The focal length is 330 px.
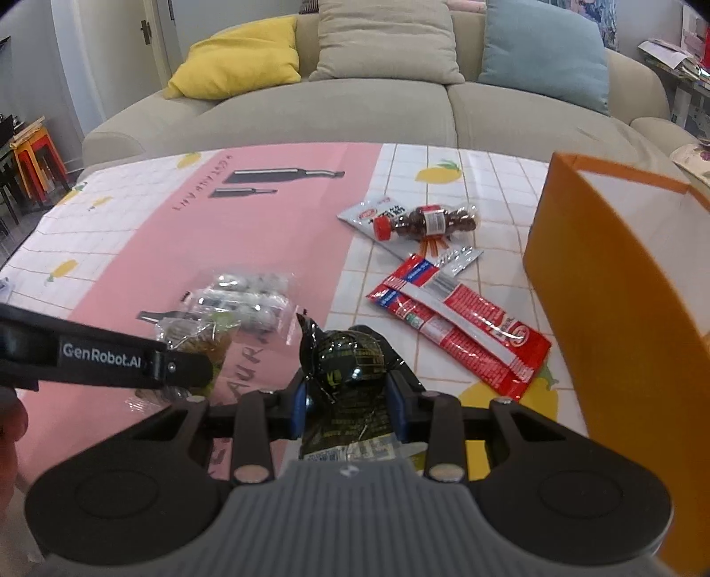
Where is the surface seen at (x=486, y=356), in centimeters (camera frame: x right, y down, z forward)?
(9.7, 4.1, 22.2)

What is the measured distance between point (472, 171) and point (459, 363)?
0.32 meters

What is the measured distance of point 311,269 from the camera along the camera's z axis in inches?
12.02

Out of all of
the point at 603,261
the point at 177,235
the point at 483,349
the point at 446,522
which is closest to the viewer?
the point at 446,522

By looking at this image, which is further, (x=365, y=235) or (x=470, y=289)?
(x=365, y=235)

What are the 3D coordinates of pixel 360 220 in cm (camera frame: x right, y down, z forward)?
(1.1, -8.1, 33.8)

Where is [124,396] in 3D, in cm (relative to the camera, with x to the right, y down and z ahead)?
(-18.6, 8.0, 21.9)

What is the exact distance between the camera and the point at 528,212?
35.3 centimetres

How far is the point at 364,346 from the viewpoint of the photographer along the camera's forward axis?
14.4 cm

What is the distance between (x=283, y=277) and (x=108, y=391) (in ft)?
0.63

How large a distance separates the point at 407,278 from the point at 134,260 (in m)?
0.32

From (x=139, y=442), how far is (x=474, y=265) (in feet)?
0.97

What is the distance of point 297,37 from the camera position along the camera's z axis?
93.0 centimetres

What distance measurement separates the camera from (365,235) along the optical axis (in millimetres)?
336

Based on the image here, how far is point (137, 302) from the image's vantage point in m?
0.29

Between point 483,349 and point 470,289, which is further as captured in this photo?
point 470,289

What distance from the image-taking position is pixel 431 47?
0.77 m

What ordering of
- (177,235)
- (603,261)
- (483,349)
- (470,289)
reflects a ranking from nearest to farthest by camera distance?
(603,261) < (483,349) < (470,289) < (177,235)

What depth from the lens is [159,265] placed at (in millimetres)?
330

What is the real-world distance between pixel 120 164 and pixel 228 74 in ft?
1.50

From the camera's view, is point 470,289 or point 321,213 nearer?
point 470,289

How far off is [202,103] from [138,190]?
1.958 ft

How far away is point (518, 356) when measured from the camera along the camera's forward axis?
0.22m
